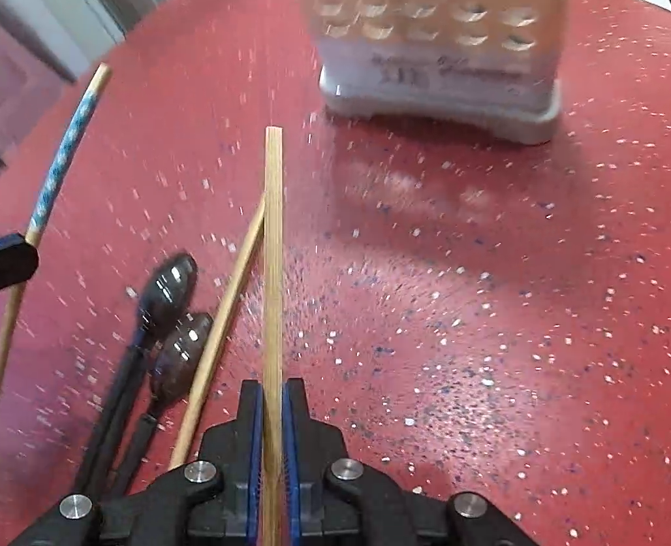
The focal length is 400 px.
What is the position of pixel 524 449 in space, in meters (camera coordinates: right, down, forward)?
(0.082, 0.071, 0.143)

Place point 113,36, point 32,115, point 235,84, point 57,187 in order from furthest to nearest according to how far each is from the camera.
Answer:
1. point 32,115
2. point 113,36
3. point 235,84
4. point 57,187

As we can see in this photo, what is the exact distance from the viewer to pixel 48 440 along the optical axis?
18.5 cm

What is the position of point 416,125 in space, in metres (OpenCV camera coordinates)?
(0.052, -0.091, 0.236)

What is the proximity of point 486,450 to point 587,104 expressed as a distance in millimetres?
230

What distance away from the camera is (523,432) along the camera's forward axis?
5.76 inches

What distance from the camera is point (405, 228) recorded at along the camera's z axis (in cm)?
20.3

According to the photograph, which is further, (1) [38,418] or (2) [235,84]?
(2) [235,84]

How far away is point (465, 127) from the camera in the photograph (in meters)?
0.23

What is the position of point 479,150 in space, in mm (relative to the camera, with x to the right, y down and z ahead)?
(86, -71, 218)

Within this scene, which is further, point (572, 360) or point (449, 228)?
point (449, 228)

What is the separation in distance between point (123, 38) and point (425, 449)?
2.032 ft

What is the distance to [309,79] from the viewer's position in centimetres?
28.3

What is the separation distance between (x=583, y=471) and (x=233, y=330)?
180mm

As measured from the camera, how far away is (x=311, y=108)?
0.26m

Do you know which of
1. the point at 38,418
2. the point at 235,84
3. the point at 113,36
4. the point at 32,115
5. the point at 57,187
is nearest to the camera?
the point at 57,187

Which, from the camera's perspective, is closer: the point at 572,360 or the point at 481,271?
the point at 572,360

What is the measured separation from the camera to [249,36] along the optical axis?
0.34 metres

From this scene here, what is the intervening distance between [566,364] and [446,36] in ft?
0.53

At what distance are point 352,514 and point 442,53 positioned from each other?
20.1cm

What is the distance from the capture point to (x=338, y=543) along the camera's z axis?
0.06 m

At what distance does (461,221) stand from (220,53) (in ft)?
0.95

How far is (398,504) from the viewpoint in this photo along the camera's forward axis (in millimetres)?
66
